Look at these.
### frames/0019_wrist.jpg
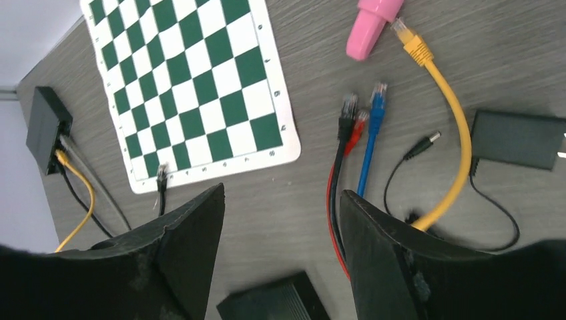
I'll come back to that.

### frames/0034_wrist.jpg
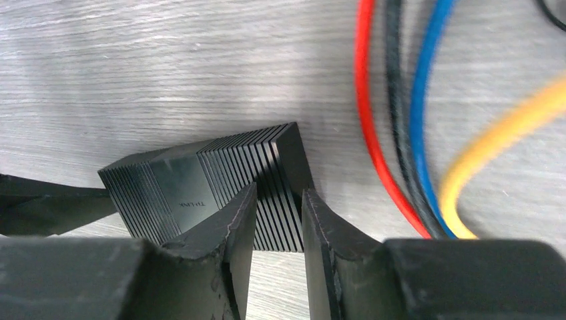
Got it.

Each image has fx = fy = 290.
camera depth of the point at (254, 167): 14.5 cm.
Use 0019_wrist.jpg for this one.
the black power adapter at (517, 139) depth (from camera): 19.0 cm.
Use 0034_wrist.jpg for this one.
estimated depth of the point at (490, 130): 12.4 cm.
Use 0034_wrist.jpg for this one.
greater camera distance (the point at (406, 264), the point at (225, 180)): The point at (225, 180).
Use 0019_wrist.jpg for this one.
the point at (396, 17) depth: 23.8 cm.
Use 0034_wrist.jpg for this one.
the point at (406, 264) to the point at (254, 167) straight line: 11.6 cm.
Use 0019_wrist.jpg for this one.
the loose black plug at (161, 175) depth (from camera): 42.0 cm.
